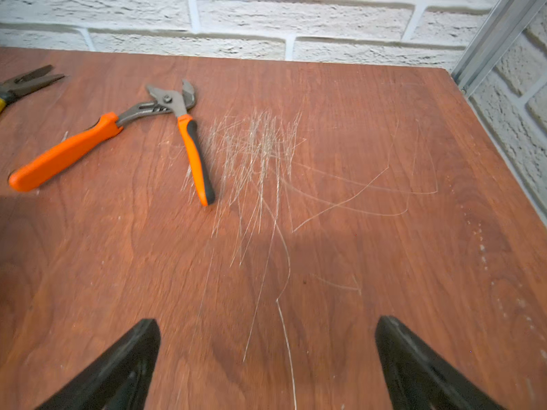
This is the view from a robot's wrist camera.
The camera sees the spot at pixel (x=124, y=358) at a depth of 2.9 inches.
The straight-line distance between the spot at pixel (x=124, y=358) and the spot at pixel (x=249, y=372) is 3.9 inches.
The depth of the spot at pixel (x=249, y=372) is 5.9 inches.
